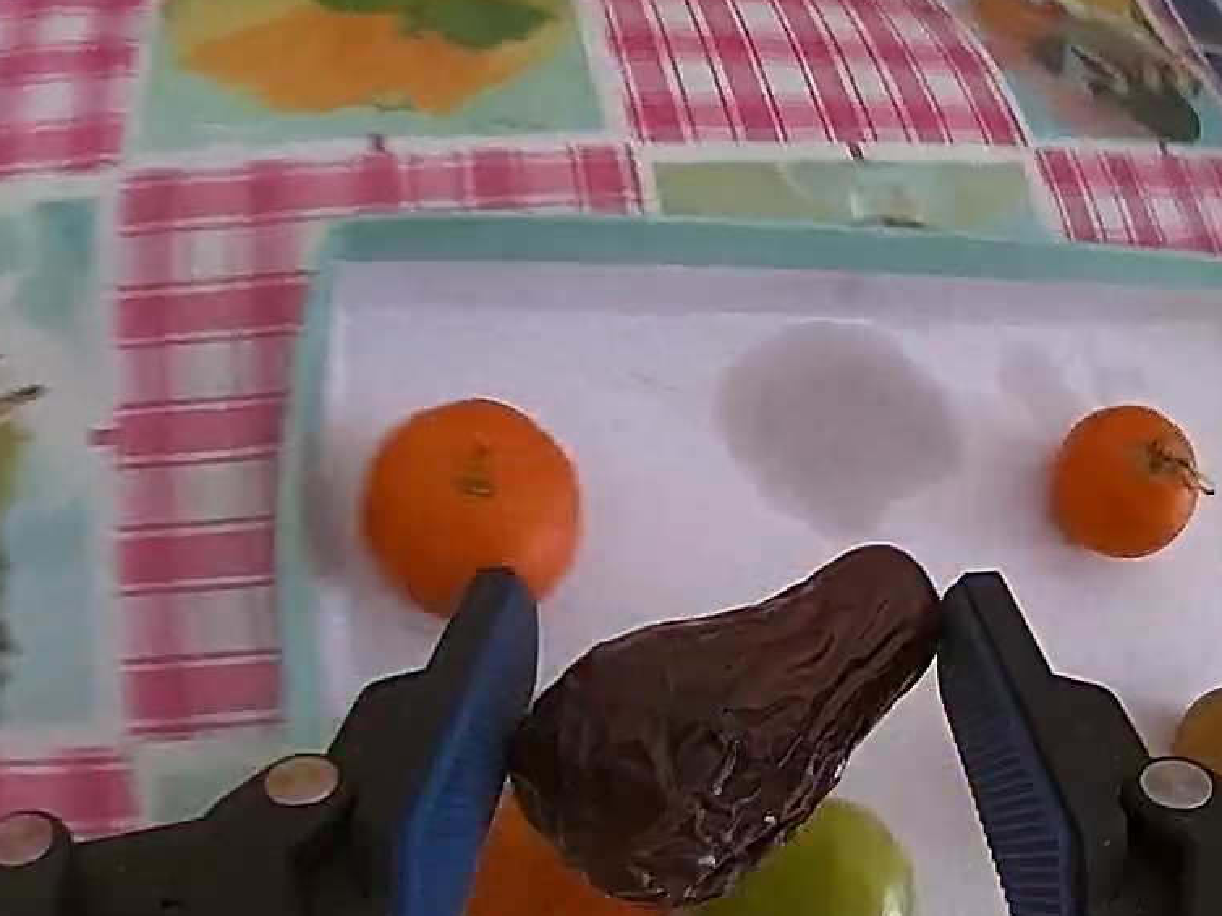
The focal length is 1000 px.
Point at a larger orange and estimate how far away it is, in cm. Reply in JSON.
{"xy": [470, 486], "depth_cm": 15.8}
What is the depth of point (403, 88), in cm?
23.0
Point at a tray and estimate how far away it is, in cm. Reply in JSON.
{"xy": [758, 398], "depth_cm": 22.0}
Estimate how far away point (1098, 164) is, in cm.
29.6
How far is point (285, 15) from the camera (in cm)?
23.1
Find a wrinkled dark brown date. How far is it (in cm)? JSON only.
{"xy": [677, 748], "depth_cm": 9.7}
